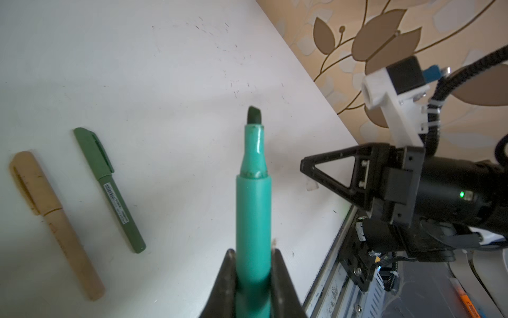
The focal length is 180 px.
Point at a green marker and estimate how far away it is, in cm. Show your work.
Location: (96, 156)
Edge pixels: (82, 127), (143, 250)
Span in the image = sqrt((143 - 82)^2 + (250 - 127)^2) = 137 px
Physical span ≈ 13.5 cm
Depth = focal length * physical span / span in the image = 180 * 13.5 / 137 = 17.7 cm
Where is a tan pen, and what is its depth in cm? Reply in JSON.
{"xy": [85, 270], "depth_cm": 14.8}
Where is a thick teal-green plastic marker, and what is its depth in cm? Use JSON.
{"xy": [253, 179], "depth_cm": 6.3}
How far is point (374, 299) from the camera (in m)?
0.31
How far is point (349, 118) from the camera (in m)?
0.59
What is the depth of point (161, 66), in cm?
28.2
